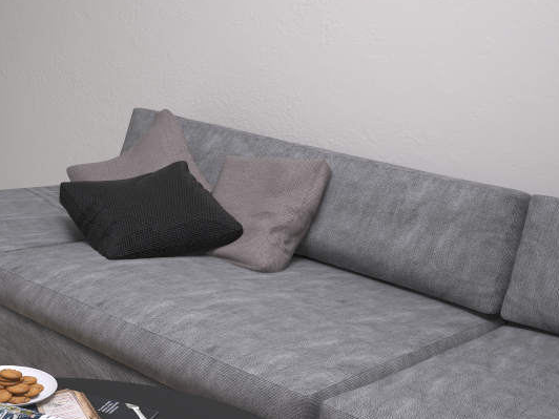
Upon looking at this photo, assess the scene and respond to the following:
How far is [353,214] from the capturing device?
8.52ft

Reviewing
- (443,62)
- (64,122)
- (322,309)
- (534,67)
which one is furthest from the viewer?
(64,122)

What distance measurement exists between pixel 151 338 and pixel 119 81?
1.87 m

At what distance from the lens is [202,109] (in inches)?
135

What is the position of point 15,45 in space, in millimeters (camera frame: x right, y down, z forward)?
(-1156, -716, 4068)

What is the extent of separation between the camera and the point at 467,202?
2.40 meters

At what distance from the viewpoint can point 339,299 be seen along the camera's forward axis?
2.34 meters

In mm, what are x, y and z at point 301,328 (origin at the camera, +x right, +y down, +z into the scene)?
(48, 267, 2087)

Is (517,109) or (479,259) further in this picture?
(517,109)

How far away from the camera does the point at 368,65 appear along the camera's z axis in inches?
117

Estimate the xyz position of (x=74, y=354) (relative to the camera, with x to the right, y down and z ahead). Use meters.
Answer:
(-0.49, 0.34, 2.20)

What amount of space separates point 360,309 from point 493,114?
0.80 metres

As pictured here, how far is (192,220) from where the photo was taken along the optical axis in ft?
8.33

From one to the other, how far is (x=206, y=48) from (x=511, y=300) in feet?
5.13

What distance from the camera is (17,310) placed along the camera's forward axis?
2306 millimetres

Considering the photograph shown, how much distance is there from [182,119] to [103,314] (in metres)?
1.14

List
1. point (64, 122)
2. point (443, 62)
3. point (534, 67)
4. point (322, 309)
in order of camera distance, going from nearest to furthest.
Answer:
1. point (322, 309)
2. point (534, 67)
3. point (443, 62)
4. point (64, 122)

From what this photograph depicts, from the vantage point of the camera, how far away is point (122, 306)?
2.14 metres

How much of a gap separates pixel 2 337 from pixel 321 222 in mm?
922

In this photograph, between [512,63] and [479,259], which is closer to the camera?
[479,259]

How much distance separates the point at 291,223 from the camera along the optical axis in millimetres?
2578

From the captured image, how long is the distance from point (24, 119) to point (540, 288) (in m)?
2.58

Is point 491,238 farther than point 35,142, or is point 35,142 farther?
point 35,142
